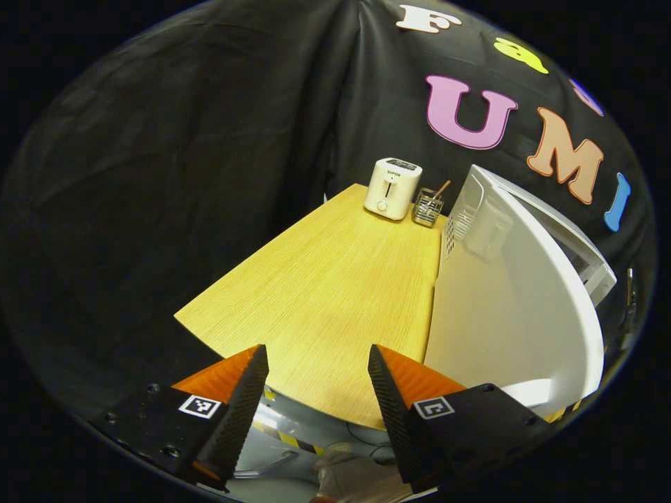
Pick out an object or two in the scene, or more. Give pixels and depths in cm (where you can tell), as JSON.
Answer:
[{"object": "table", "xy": [321, 279], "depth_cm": 38.4}, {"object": "small wire holder", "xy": [428, 208]}]

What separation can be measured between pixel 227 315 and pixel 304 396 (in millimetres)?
167

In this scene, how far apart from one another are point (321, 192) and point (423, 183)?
1.411 ft

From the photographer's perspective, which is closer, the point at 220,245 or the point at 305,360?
the point at 305,360

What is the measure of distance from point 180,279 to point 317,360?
377 millimetres

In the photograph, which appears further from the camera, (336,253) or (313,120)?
(313,120)

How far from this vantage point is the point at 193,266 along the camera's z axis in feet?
1.45

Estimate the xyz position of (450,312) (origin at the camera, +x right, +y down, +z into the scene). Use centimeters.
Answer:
(16.9, 9.9, 28.4)

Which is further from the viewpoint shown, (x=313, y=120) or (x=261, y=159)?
(x=313, y=120)

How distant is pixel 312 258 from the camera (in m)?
0.43

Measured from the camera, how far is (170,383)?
0.46 meters

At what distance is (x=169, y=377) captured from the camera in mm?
457

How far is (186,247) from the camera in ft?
1.33

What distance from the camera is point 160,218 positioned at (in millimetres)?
320

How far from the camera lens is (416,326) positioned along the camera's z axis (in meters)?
0.33

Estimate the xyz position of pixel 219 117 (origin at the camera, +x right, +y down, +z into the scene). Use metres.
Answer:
(-0.221, -0.307, 0.322)

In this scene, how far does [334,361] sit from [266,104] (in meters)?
0.60

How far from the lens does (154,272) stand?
34.6cm
